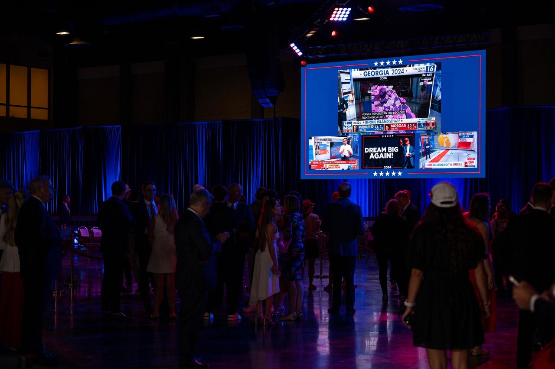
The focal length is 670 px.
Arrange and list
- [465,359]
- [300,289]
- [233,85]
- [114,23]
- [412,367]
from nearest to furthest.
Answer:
[465,359]
[412,367]
[300,289]
[114,23]
[233,85]

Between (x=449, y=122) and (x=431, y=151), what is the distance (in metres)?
0.74

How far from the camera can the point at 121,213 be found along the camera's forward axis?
789cm

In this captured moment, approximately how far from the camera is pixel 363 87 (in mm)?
15336

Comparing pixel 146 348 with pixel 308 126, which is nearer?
pixel 146 348

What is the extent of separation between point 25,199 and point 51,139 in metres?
17.2

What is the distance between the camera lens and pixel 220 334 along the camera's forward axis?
7.09 meters

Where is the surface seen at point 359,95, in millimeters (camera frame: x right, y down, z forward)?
(1898, -2058, 15367)

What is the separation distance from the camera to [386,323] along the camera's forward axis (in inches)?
305

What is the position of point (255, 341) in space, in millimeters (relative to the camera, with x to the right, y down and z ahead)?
(-225, 1586, 6711)

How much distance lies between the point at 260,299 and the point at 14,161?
1830 cm

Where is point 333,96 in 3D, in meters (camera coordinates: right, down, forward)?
(1.32, -2.08, 15.70)

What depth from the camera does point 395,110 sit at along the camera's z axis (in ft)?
49.2

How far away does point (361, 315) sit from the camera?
8359 mm

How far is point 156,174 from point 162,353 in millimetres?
14868

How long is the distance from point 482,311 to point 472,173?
10.3 meters

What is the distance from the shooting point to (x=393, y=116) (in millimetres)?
15023

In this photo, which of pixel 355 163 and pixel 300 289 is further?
pixel 355 163

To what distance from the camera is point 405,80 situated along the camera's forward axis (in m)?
14.9

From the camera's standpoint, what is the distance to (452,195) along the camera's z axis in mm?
4047

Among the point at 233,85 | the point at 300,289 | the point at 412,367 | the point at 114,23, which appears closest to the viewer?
the point at 412,367

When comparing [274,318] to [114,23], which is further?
[114,23]

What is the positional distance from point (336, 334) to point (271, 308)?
0.87m
